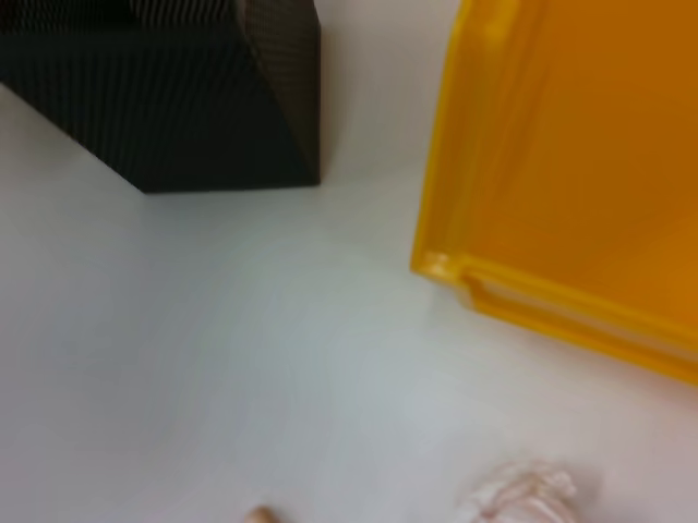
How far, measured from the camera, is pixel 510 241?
0.237m

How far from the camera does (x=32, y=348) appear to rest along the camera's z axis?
250 mm

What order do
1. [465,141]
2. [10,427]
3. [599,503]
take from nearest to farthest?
[465,141], [599,503], [10,427]

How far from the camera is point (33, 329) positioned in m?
0.252

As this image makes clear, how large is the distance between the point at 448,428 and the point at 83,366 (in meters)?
0.135

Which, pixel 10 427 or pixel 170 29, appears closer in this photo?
pixel 170 29

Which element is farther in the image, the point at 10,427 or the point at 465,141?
the point at 10,427

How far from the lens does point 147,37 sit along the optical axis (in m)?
0.160

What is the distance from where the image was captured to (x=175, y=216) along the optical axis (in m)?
0.256

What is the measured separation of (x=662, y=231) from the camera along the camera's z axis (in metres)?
0.229

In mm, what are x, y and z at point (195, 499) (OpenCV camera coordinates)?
(-55, 81, 227)

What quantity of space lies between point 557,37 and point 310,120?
10.0 centimetres

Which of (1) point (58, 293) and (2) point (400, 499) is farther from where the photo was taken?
(1) point (58, 293)

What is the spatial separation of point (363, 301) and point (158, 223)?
86 mm

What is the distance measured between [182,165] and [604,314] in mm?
146

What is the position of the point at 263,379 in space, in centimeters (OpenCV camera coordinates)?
(-3.3, 4.1, 23.5)

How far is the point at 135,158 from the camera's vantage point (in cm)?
22.6

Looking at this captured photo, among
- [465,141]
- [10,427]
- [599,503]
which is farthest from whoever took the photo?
[10,427]

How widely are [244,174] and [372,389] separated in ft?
0.293

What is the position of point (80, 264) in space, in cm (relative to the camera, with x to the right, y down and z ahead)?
(-10.6, 0.0, 25.6)

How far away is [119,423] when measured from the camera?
23.8cm

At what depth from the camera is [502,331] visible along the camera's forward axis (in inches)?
8.98

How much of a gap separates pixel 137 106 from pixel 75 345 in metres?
0.104
